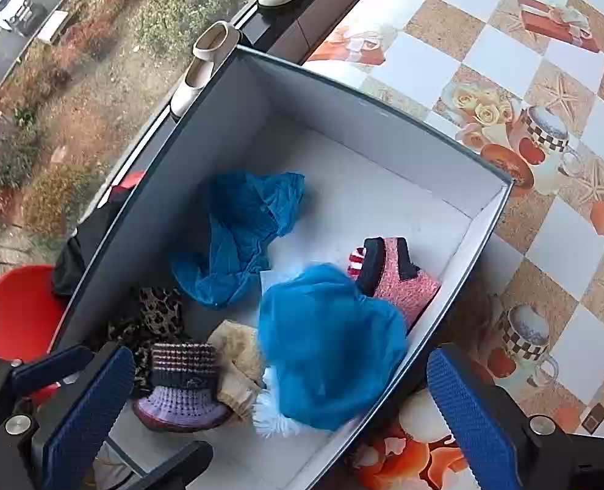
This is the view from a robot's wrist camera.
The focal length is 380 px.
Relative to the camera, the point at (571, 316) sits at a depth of 24.7 centimetres.
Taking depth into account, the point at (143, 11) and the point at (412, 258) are 155.8 centimetres apart.
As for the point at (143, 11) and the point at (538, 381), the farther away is the point at (143, 11).
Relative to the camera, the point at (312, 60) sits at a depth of 33.4 centimetres.
